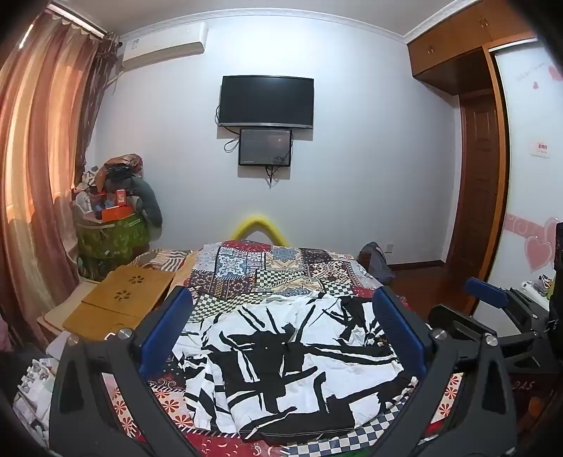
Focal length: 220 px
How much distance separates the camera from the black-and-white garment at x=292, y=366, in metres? I'd estimate 0.333 m.
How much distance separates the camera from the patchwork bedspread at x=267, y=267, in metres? I'd estimate 0.944 m.
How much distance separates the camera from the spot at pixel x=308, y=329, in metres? I'd estimate 0.506 m.
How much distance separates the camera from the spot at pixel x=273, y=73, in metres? I'd estimate 1.469 m.
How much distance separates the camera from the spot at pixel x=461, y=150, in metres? I'd estimate 1.729 m.
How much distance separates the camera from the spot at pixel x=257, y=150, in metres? I'd estimate 1.558 m.
